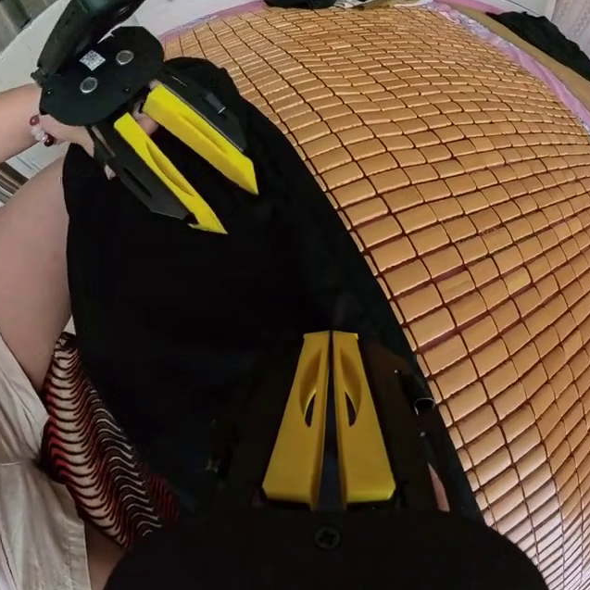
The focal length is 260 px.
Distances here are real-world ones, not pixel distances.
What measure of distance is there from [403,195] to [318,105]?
0.155m

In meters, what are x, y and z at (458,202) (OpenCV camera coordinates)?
(0.154, -0.095, 0.214)

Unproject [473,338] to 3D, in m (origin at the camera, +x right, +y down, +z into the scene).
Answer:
(0.147, 0.032, 0.180)

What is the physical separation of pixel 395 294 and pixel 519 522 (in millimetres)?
263

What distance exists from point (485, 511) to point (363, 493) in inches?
8.63

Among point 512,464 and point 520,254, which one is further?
point 520,254

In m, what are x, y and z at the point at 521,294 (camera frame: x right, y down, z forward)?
(0.208, -0.009, 0.184)

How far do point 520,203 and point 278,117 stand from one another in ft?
0.918

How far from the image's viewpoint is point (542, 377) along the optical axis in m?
0.160

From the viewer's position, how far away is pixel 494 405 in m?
0.163

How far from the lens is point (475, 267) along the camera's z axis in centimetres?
19.5

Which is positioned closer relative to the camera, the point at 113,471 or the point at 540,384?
the point at 540,384

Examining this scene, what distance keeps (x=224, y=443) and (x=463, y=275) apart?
21.8cm

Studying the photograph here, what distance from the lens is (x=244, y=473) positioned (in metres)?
0.058

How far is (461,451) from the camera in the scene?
0.154 meters

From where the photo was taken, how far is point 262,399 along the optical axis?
0.082m

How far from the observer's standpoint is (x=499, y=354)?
0.568ft

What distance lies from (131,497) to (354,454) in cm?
34.6

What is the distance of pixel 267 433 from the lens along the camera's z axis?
6.9 cm

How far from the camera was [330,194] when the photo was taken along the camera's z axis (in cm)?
22.7
